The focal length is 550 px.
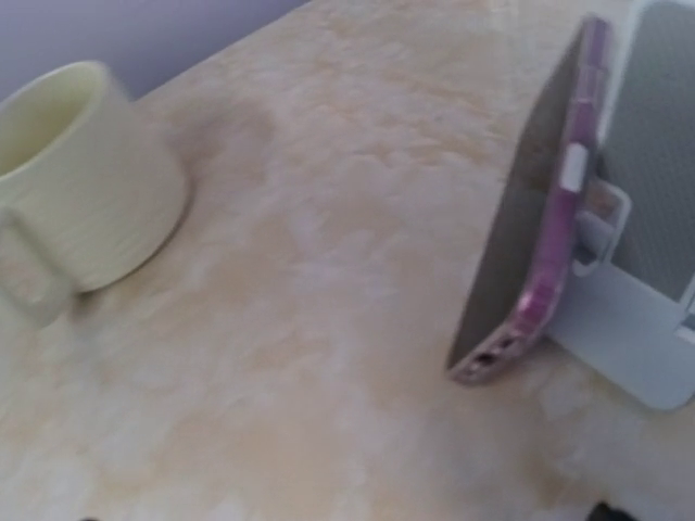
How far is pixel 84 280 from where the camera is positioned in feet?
0.899

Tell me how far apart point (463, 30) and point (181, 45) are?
0.237 metres

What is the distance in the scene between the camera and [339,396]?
0.212 meters

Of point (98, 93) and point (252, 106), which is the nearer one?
point (98, 93)

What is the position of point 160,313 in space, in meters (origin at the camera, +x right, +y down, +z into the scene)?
(-0.089, 0.026, 0.264)

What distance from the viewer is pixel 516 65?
0.995 ft

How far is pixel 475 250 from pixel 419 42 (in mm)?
174

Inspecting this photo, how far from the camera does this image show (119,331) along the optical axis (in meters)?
0.265

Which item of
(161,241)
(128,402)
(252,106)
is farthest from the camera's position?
(252,106)

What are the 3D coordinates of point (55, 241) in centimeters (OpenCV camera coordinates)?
(-13.9, -1.0, 25.2)

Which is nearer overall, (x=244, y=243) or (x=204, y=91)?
(x=244, y=243)

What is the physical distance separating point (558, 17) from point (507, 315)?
0.855 ft

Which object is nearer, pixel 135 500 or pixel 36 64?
pixel 135 500

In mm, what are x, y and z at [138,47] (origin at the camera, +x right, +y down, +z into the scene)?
(-166, -175, 421)

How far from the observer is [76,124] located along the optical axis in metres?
0.233

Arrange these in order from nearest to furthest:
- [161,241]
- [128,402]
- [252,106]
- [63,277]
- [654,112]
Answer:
1. [654,112]
2. [128,402]
3. [63,277]
4. [161,241]
5. [252,106]

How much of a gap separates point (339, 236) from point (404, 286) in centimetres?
4.5

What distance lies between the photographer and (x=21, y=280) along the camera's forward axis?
24.3 centimetres

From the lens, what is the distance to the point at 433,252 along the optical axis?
24.1 cm

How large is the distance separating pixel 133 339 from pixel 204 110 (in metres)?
0.175

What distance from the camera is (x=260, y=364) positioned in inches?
9.11

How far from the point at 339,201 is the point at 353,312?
0.066 meters

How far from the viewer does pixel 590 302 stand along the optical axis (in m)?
0.193
